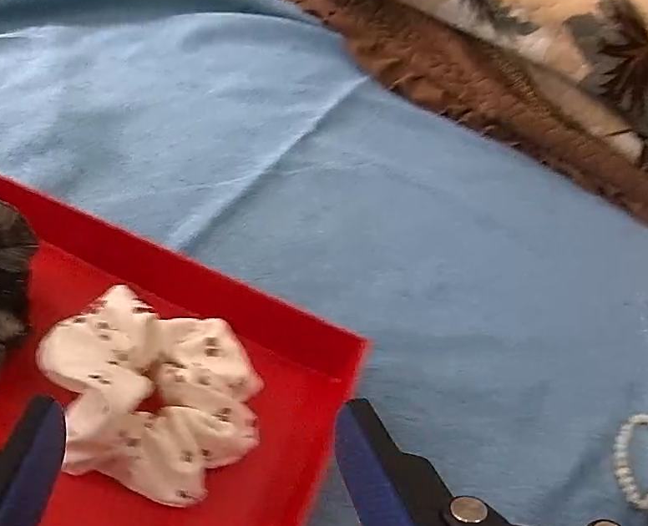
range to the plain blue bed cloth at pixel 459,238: 34.9 cm
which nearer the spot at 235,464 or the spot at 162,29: the spot at 235,464
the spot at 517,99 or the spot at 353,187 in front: the spot at 353,187
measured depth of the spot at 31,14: 43.0 cm
